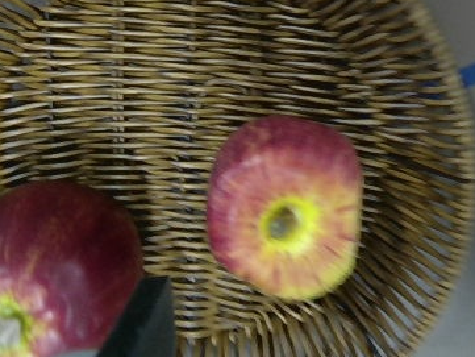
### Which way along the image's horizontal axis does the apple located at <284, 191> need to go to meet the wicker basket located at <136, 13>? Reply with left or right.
Left

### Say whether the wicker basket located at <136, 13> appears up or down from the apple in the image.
Up

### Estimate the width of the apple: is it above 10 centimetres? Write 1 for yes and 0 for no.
0

